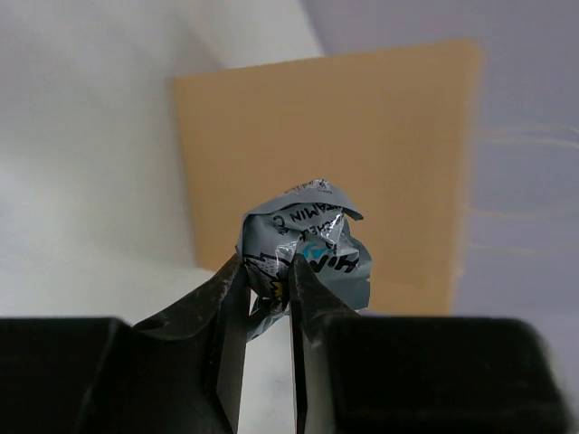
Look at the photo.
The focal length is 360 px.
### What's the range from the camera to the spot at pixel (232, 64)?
About 45.7 centimeters.

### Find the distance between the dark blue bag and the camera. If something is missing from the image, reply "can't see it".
can't see it

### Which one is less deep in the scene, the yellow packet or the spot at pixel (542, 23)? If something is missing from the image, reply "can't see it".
can't see it

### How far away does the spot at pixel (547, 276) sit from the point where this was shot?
About 76.4 centimeters.

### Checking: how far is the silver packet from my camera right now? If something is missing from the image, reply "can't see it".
About 14.3 centimeters.

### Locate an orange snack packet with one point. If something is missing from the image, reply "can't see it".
can't see it

